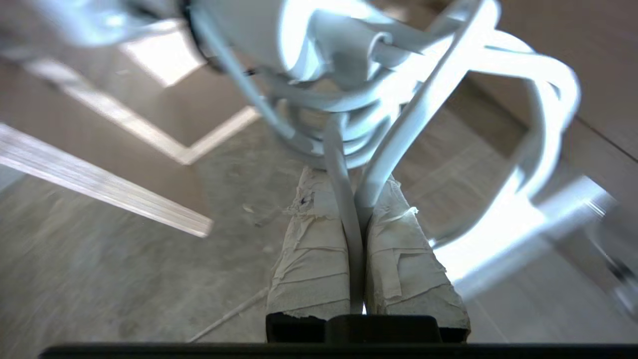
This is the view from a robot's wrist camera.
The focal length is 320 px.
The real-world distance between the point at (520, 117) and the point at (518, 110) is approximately 0.3 in.
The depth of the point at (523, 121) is 14.9 in.
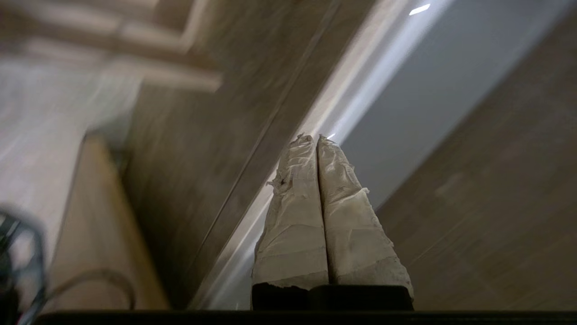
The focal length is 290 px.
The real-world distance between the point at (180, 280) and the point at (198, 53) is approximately 22.6 in.
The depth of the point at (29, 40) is 12.3 in.
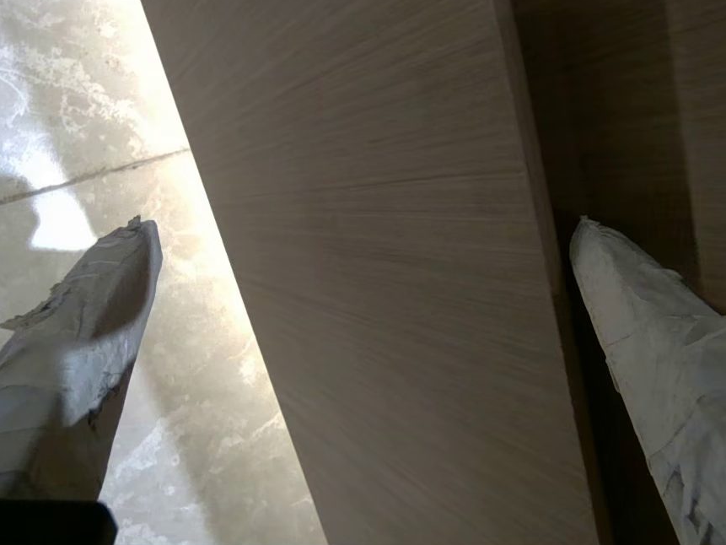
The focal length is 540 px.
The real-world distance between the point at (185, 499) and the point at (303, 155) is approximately 19.6 in.
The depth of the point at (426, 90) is 5.1 in.
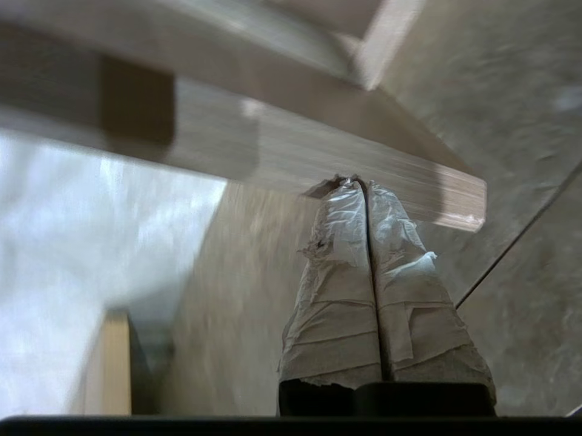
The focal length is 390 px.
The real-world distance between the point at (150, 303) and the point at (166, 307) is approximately 1.3 in.
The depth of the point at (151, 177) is 24.8 in.
